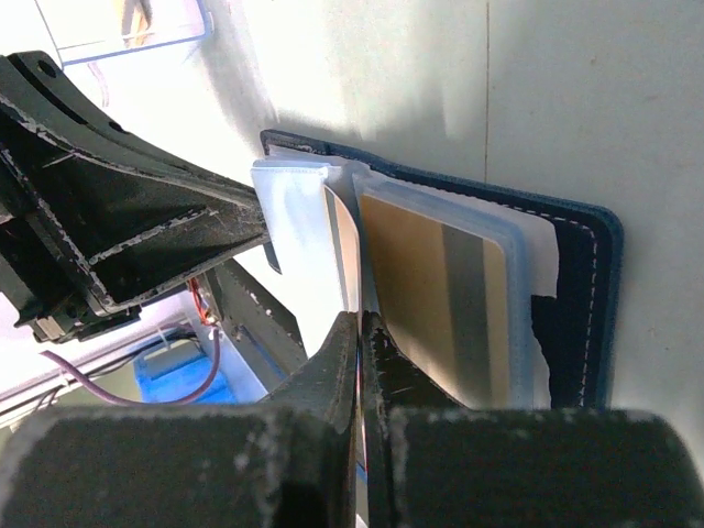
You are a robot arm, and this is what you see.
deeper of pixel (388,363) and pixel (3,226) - Pixel (3,226).
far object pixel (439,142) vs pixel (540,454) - Pixel (439,142).
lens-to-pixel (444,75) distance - 4.0 in.
